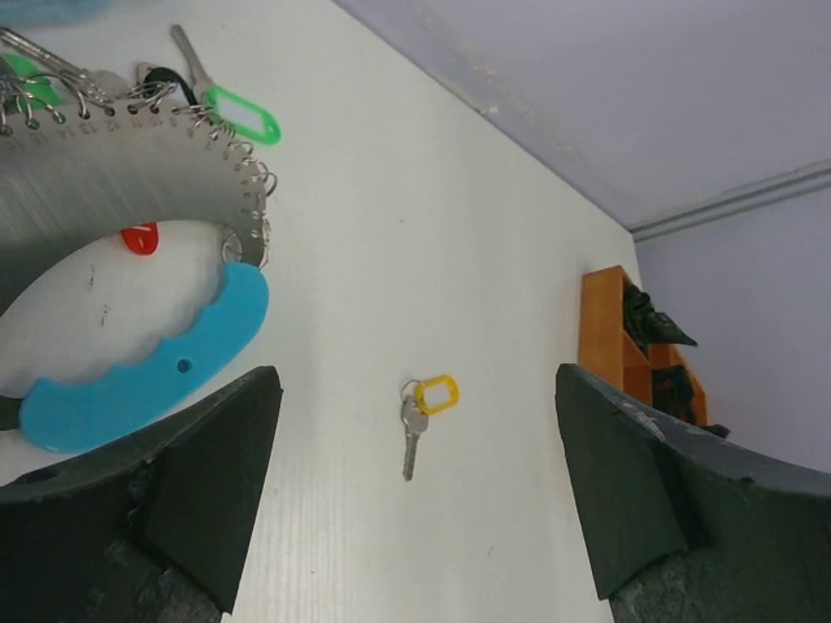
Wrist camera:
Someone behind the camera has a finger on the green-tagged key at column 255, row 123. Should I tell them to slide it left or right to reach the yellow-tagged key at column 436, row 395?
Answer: Right.
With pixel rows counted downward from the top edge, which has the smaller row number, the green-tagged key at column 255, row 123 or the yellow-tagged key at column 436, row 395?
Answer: The green-tagged key.
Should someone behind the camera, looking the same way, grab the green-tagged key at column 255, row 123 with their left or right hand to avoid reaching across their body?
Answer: Left.
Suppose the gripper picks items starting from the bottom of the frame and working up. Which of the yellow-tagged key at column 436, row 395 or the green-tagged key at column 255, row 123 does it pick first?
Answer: The yellow-tagged key.
